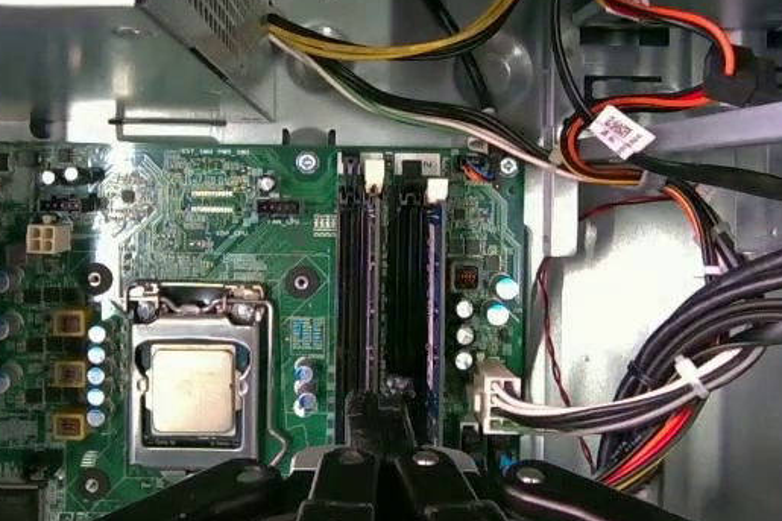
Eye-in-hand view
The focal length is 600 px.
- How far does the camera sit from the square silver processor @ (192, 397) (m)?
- 0.212 m
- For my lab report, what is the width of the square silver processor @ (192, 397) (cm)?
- 3.1 cm
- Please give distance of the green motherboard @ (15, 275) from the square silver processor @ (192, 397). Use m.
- 0.078 m
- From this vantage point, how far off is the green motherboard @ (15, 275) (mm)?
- 216 mm
